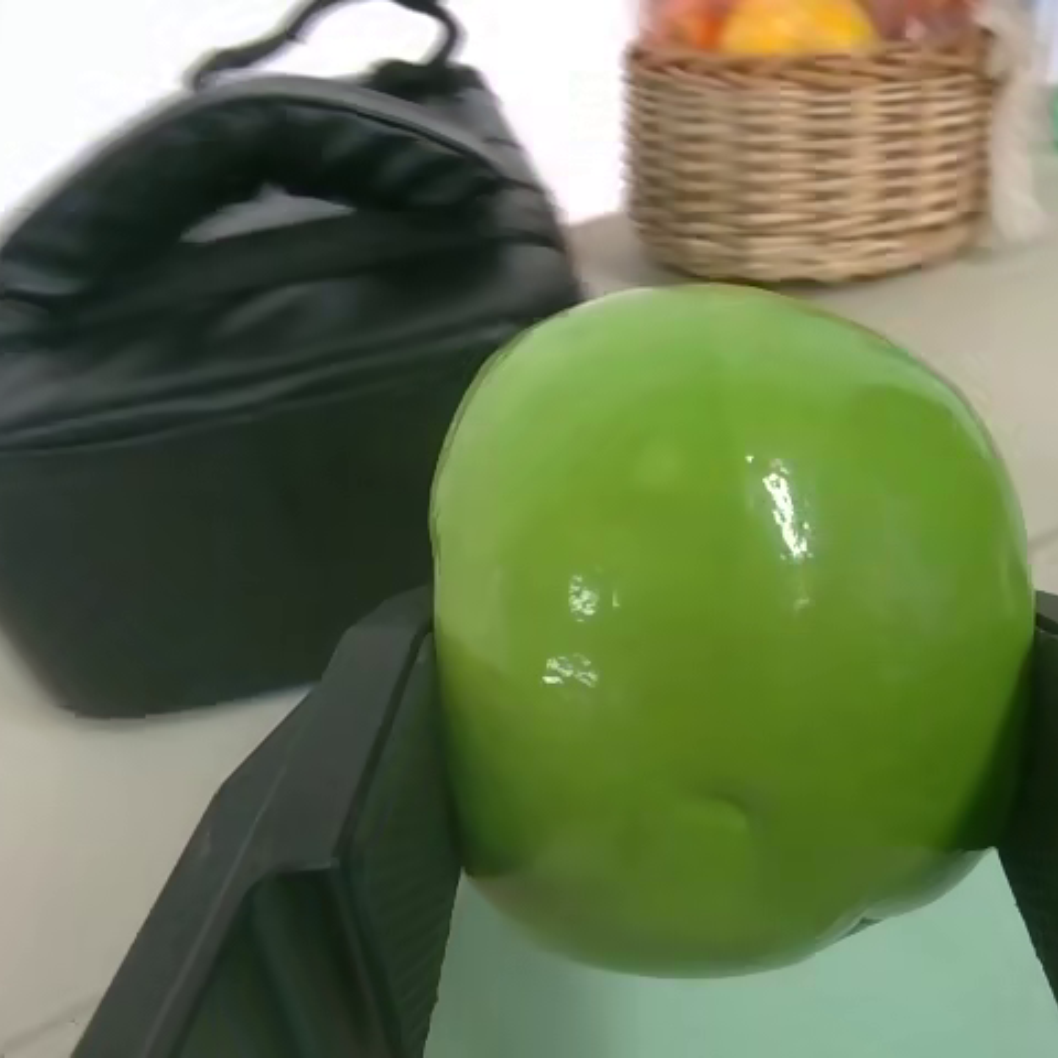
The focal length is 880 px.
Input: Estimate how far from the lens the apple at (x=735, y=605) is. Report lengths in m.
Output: approximately 0.069 m
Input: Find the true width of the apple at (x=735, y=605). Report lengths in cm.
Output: approximately 5.4 cm
